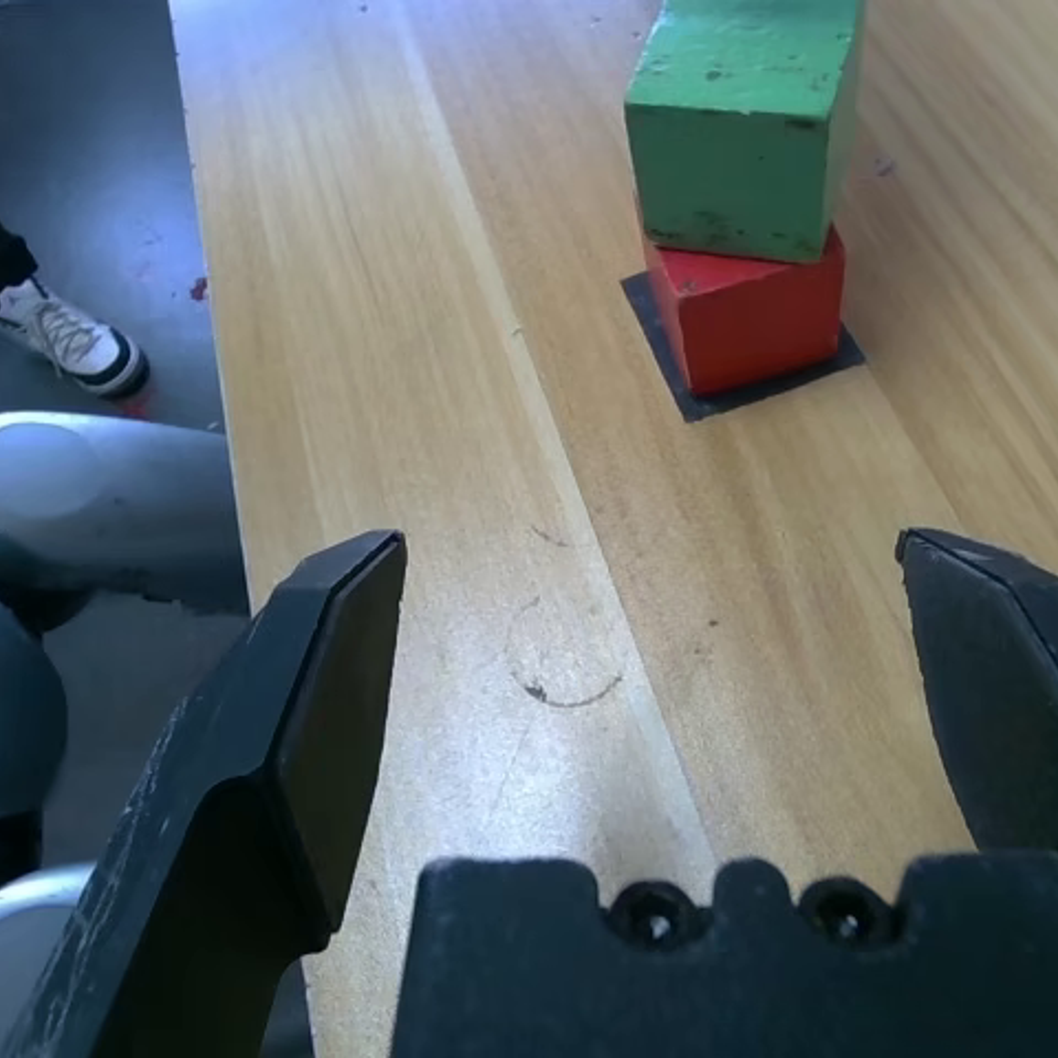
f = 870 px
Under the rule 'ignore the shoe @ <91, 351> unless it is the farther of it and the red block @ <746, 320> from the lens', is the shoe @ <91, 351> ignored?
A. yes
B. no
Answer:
B
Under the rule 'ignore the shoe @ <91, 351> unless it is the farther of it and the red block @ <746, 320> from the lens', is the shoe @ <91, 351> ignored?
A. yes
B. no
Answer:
B
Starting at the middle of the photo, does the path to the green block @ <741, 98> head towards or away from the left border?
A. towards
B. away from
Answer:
B
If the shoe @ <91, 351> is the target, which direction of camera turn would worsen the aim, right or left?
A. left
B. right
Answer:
B
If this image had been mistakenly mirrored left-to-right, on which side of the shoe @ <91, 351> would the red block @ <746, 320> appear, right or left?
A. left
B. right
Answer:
A
